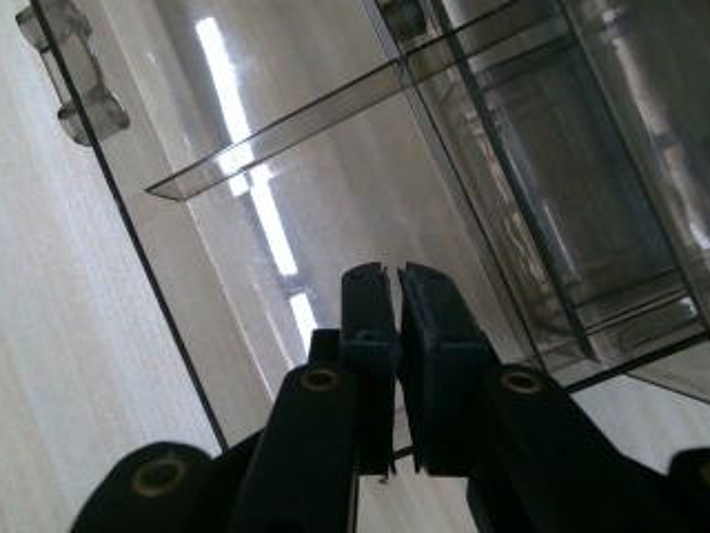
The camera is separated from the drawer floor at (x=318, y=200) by 0.152 m.
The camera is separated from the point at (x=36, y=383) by 0.153 m.
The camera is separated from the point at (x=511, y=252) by 0.151 m.
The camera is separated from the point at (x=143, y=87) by 0.154 m.
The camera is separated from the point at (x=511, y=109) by 0.152 m.
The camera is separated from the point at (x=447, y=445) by 0.075 m.
